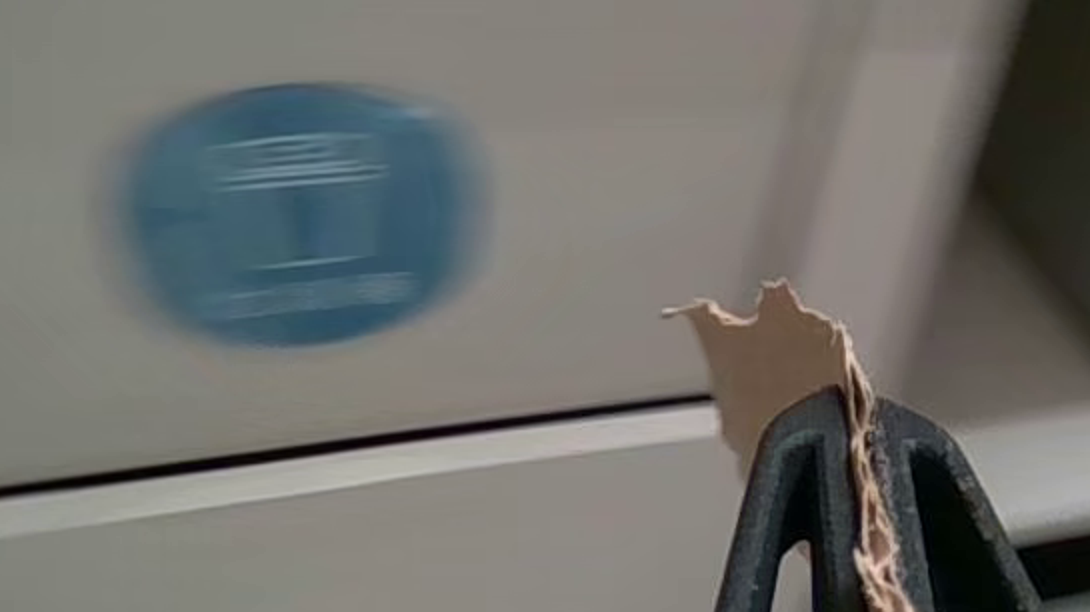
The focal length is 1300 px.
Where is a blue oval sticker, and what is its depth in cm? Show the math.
Position in the image: (303, 187)
Opposite edges: (127, 215), (473, 215)
Size in the image = 473 - 127 = 346 px
Physical size ~ 9.6 cm
Distance from the camera = focal length * physical size / size in the image = 1300 * 9.6 / 346 = 36.1 cm
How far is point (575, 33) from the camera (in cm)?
35.3
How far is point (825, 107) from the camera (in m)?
0.405
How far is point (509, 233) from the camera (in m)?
0.407
